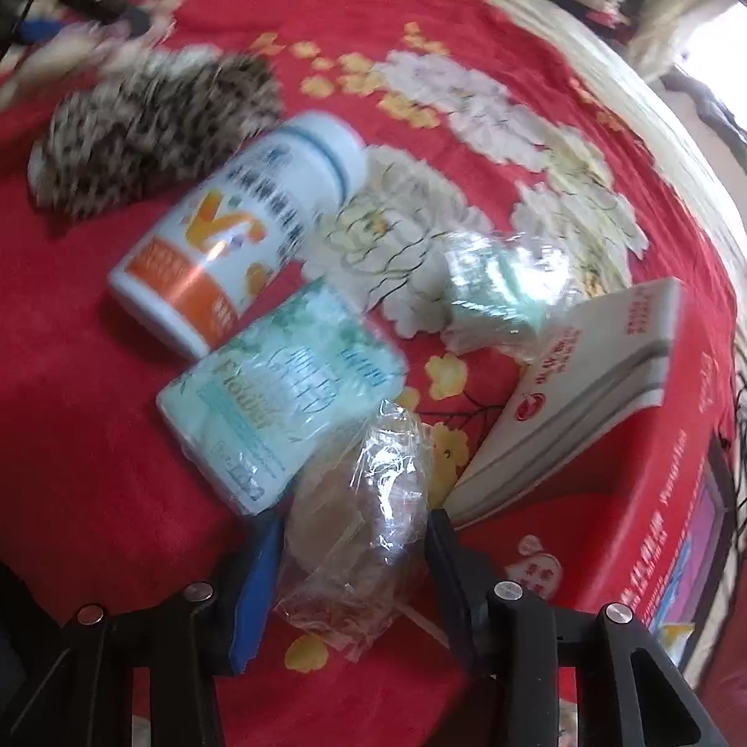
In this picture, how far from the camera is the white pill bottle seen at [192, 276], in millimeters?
Approximately 103mm.
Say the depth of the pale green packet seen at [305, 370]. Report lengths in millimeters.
About 123mm.
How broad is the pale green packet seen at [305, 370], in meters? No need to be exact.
0.04m wide.
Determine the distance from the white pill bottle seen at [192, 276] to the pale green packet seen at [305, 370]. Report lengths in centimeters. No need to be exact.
5cm or so.
